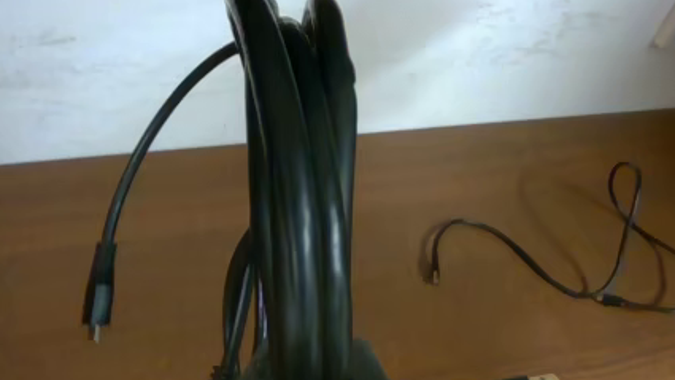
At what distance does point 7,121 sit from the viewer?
60.0cm

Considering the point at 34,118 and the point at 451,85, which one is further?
the point at 451,85

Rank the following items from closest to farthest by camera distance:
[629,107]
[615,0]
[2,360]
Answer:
[2,360], [615,0], [629,107]

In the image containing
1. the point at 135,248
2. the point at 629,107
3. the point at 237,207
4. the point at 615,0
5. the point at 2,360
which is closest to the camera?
the point at 2,360

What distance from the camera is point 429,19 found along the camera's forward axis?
0.68 meters

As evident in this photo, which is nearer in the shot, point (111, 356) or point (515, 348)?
point (111, 356)

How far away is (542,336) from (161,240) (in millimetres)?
444

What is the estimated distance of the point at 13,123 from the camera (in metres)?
0.60

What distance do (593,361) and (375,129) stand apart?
1.380 feet

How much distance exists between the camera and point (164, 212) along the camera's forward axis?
62.4cm

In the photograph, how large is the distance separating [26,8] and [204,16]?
181 mm

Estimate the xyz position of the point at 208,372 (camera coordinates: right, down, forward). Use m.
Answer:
(-0.124, 0.175, 0.494)

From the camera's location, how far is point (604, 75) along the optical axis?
857 mm

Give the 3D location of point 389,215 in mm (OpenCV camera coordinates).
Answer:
(67, 33, 675)

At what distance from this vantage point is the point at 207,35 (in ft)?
1.97

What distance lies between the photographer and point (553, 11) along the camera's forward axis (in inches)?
28.71

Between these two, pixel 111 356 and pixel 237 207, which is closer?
pixel 111 356

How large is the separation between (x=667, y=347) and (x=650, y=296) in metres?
0.07

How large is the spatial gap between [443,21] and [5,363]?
2.064ft

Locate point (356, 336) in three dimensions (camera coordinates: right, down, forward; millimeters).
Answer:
(19, 153, 546)

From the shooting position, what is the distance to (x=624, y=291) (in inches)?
25.33

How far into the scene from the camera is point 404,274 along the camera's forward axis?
61.3cm

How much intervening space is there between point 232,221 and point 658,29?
0.72 metres
